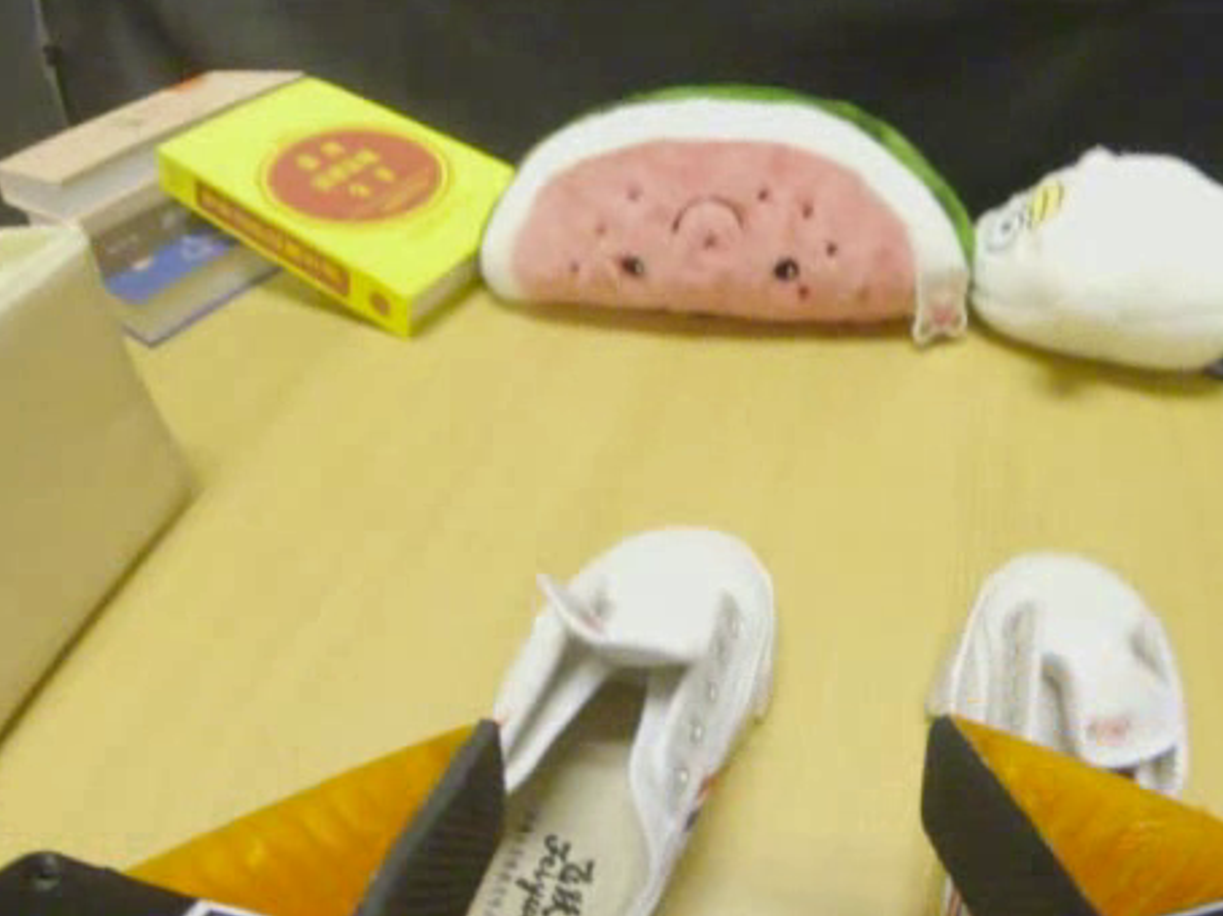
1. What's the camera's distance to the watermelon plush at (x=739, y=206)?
Estimated at 47.2 centimetres.
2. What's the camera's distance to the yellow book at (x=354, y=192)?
Estimated at 54.4 centimetres.
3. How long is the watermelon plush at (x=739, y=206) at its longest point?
That's around 26.3 centimetres.
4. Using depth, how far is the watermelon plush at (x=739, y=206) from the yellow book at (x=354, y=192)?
roughly 27.3 centimetres
